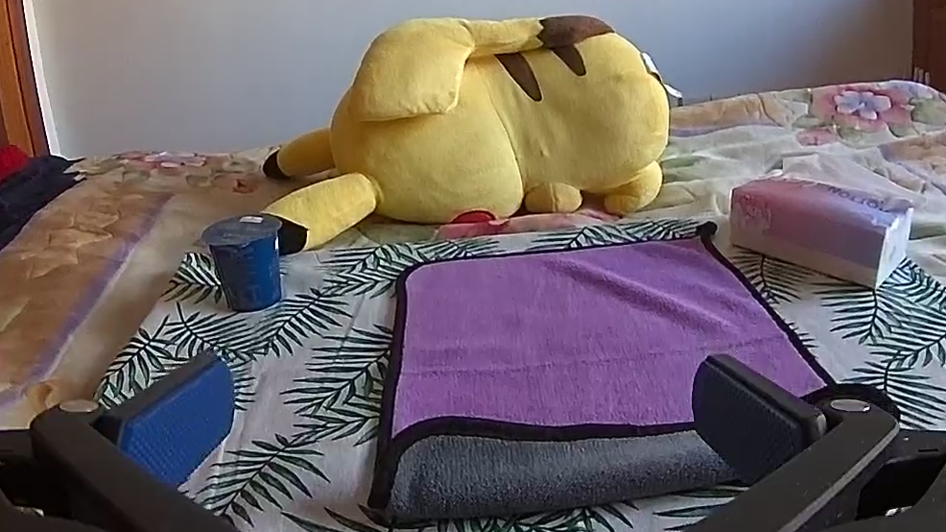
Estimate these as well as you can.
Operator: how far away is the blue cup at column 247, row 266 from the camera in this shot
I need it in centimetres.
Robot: The depth is 55.0 cm.
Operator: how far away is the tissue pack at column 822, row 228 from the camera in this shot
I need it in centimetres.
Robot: The depth is 53.9 cm.
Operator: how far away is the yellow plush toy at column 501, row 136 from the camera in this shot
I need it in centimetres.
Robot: The depth is 75.6 cm.
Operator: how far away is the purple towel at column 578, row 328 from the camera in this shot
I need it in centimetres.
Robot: The depth is 50.0 cm.
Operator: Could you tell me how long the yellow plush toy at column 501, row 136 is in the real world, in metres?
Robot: Somewhere around 0.376 m.
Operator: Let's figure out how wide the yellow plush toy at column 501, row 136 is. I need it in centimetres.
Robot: About 21.1 cm.
